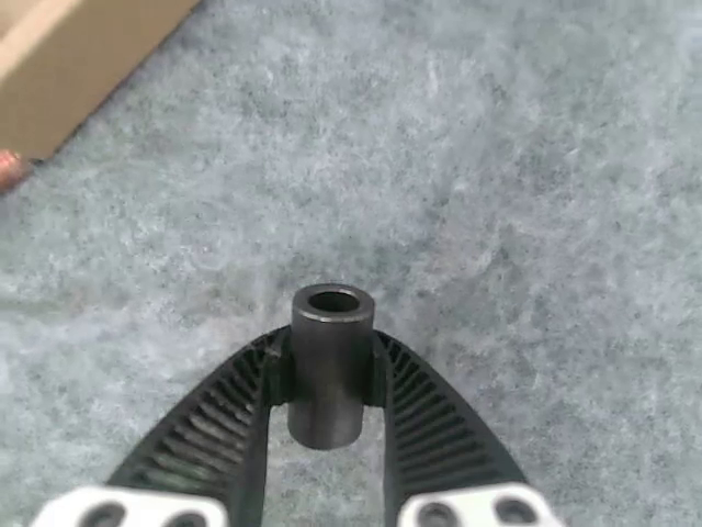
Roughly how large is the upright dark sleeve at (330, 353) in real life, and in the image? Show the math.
Actual size: about 4.1 cm
Opposite edges: (327, 449), (333, 284)
Size in the image = sqrt((333 - 327)^2 + (449 - 284)^2) = 165 px
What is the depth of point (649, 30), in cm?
15.4
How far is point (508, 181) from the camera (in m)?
0.15
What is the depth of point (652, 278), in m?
0.15
